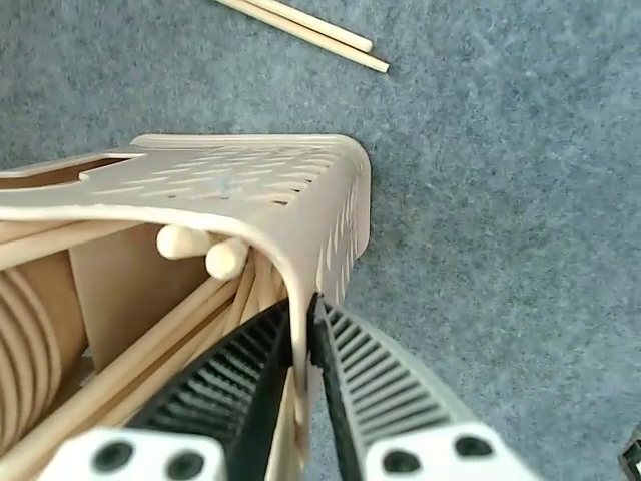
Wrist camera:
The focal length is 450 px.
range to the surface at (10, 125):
30 cm
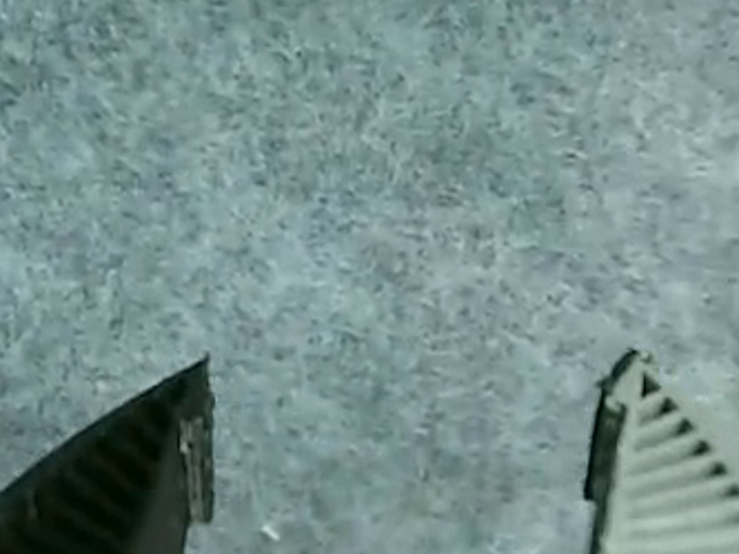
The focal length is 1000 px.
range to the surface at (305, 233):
14 cm
